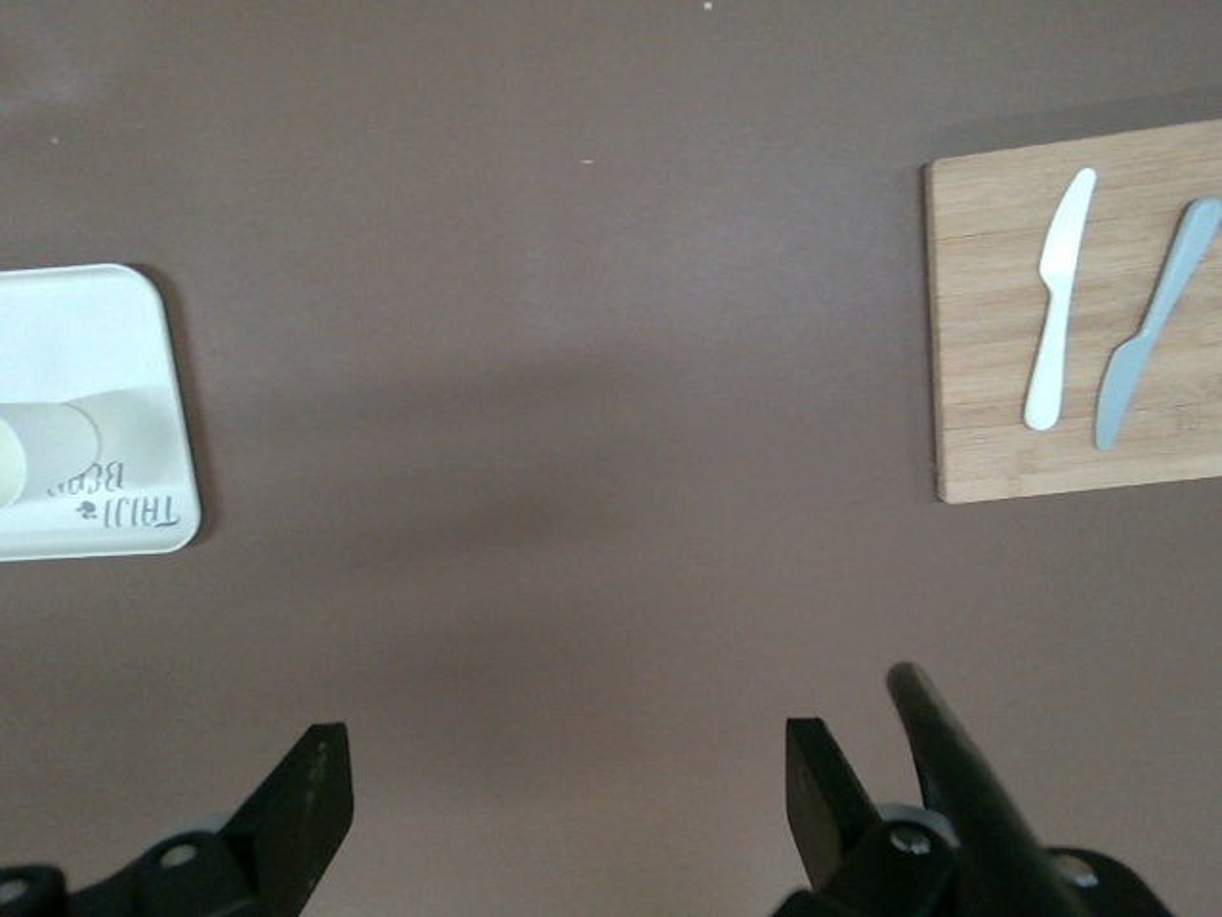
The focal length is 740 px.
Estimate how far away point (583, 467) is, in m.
0.552
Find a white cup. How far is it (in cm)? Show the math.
Location: (48, 440)
Endpoints: (49, 404), (49, 488)
Apparent size = 488 − 404 = 84 px
Actual size ≈ 6.5 cm
Depth = focal length × actual size ÷ apparent size = 740 × 6.5 ÷ 84 = 57.3 cm
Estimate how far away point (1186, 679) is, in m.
0.561
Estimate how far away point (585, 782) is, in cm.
60.5
